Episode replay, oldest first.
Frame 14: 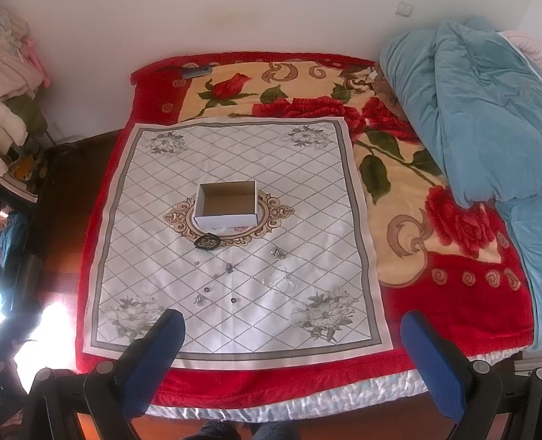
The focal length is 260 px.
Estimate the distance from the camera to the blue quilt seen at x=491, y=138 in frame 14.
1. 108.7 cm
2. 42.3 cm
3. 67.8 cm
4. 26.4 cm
3
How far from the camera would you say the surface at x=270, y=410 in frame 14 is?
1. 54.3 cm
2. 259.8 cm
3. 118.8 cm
1
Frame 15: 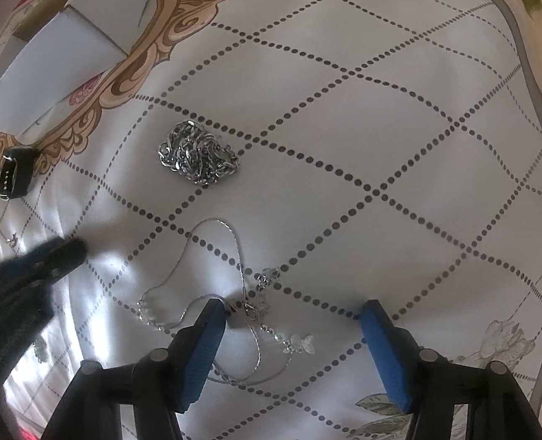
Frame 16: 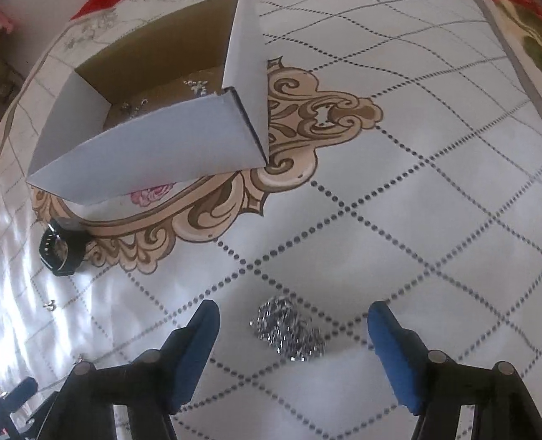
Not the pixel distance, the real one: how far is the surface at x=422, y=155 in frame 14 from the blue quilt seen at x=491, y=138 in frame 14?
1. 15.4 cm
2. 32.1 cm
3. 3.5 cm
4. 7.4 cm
2
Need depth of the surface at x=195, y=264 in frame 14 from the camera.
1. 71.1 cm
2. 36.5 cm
1
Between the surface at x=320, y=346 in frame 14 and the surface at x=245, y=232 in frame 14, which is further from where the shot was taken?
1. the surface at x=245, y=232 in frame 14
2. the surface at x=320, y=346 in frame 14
1
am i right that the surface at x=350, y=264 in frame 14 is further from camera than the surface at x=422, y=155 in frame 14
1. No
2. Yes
1
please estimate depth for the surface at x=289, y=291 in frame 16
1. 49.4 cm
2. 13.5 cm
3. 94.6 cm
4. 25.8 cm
2
